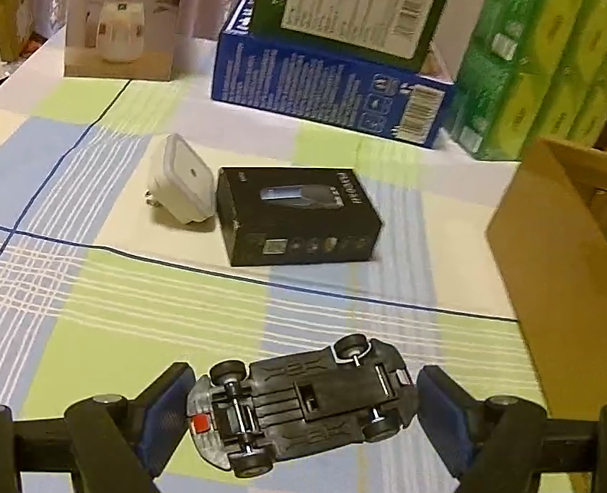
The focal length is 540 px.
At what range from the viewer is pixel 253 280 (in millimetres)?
426

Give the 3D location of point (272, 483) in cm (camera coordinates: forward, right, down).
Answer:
(30.1, -1.9, 14.2)

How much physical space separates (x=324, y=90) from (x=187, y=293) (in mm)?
316

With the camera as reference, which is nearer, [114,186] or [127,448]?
[127,448]

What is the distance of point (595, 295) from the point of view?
13.69 inches

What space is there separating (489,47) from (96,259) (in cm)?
50.5

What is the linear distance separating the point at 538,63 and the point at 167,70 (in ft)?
1.484

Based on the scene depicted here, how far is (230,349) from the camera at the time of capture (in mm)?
371

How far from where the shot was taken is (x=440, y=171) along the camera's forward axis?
0.616m

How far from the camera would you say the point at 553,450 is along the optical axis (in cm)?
8.7

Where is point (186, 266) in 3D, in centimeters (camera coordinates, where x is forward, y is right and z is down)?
(41.9, -9.3, 1.6)

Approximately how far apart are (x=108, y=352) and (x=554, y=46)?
1.923 feet

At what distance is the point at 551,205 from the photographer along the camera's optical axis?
42.4 cm

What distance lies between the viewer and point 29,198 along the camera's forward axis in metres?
0.428

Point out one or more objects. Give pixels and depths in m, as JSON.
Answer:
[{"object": "blue box", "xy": [330, 77], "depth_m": 0.592}, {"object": "dark toy car", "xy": [301, 409], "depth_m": 0.131}, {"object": "white plug adapter", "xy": [179, 178], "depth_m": 0.417}, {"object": "black product box", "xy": [298, 218], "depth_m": 0.424}, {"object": "open cardboard box", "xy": [575, 236], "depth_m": 0.381}]

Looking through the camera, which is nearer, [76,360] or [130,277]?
[76,360]

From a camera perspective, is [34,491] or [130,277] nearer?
[34,491]

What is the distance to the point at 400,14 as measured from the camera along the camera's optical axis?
53.9cm
